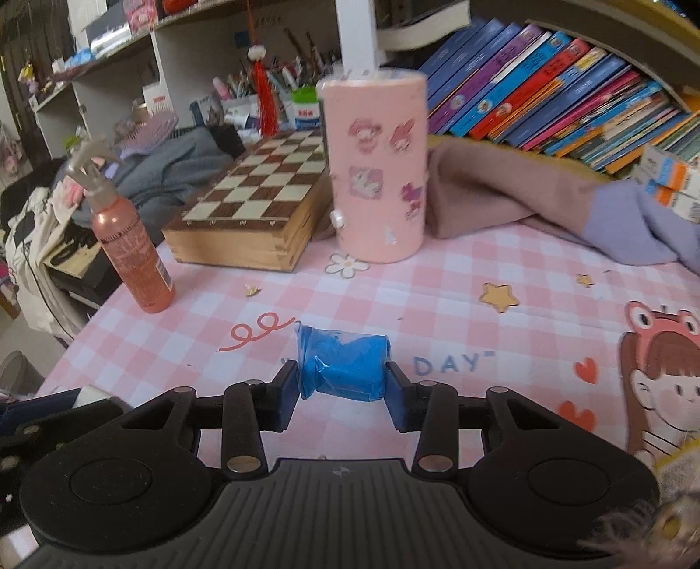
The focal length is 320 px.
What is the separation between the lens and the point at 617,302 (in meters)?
0.237

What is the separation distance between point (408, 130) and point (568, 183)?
0.727 ft

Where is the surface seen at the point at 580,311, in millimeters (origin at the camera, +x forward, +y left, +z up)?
(238, -220, -19)

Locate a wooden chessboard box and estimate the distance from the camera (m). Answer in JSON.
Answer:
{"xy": [258, 206], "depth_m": 0.305}

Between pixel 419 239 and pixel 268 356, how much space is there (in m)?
0.173

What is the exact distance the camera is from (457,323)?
247 millimetres

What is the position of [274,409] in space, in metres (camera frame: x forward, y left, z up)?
(0.093, 0.019, -0.036)

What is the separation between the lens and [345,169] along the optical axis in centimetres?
24.6

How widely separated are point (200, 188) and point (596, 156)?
0.576m

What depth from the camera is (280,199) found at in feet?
1.009

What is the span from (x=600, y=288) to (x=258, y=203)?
14.13 inches

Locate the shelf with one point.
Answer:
(620, 45)

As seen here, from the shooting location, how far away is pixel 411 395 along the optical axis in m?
0.097

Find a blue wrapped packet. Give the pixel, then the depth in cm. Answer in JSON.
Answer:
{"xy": [344, 366], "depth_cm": 13.2}

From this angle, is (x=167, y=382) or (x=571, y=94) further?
(x=571, y=94)

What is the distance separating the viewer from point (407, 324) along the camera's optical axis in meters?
0.252

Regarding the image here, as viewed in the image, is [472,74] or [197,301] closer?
[197,301]

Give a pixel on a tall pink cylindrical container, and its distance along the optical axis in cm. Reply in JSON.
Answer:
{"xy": [376, 171], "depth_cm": 23.8}

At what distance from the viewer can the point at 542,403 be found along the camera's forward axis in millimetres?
188

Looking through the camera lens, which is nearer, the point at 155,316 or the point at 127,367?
the point at 127,367

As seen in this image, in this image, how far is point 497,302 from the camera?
0.258m
